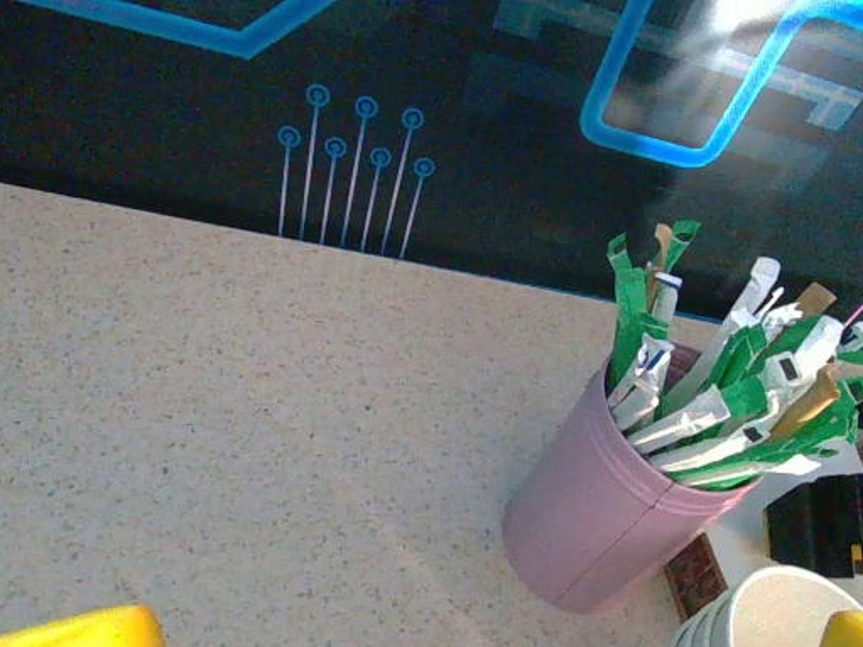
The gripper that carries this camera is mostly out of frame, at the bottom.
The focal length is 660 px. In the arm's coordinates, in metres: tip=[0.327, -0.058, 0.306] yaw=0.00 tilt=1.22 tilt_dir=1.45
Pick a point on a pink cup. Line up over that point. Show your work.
Pink cup: at (598, 519)
Spot straight below the gripper: below the picture
Gap right in the picture ≈ 0.123 m
Gap up in the picture ≈ 0.155 m
Picture right, in the arm's axes = (cos(yaw), sin(yaw)) = (cos(0.00), sin(0.00)) = (1.000, 0.000)
Picture up, in the arm's axes = (-sin(yaw), cos(yaw)) = (0.000, 1.000)
Move = gap right × picture right + gap up × picture up = 0.123 × (1.000, 0.000) + 0.155 × (0.000, 1.000) = (0.123, 0.155) m
Goal = tip + move = (0.327, -0.058) + (0.123, 0.155) = (0.450, 0.097) m
Distance to move = √(0.123² + 0.155²) = 0.198 m
Lined up already (within 0.02 m)? 0.198 ≥ 0.02, so no
